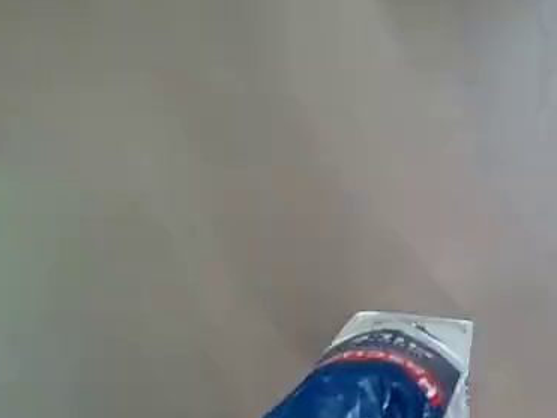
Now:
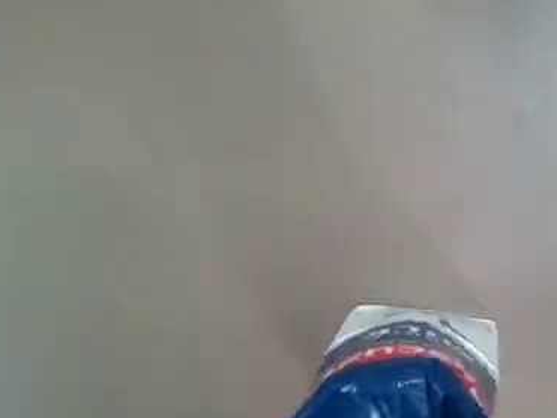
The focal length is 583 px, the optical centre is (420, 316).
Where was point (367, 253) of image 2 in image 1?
[360, 270]
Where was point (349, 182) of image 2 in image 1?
[343, 211]
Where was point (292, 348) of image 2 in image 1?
[300, 352]
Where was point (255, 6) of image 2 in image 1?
[260, 67]
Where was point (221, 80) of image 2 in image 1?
[233, 129]
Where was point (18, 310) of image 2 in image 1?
[67, 327]
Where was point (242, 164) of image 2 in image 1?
[253, 199]
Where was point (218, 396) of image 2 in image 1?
[238, 395]
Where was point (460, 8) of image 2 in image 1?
[431, 63]
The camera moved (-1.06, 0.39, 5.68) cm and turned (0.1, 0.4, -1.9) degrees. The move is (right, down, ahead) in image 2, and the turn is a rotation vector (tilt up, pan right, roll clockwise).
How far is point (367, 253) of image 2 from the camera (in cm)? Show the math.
Match in image 1: (360, 270)
Lens distortion: small
Corrected for the turn = (360, 270) rotated by (-0.1, -0.4, 1.9) degrees = (357, 269)
Parallax in y = 269 - 253 = 16 px
Pixels from centre = 269 - 316 = -47 px
Depth = (focal length * move down - pixels from centre * move ahead) / parallax = (583 * 0.39 - (-47) * 5.68) / 16 = (227.37 - (-266.96)) / 16 = 494.33 / 16 = 30.9 cm
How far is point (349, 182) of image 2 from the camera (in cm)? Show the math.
Match in image 1: (343, 211)
Lens distortion: small
Corrected for the turn = (343, 211) rotated by (-0.1, -0.4, 1.9) degrees = (342, 209)
Parallax in y = 209 - 182 = 27 px
Pixels from centre = 209 - 316 = -107 px
Depth = (focal length * move down - pixels from centre * move ahead) / parallax = (583 * 0.39 - (-107) * 5.68) / 27 = (227.37 - (-607.76)) / 27 = 835.13 / 27 = 30.9 cm
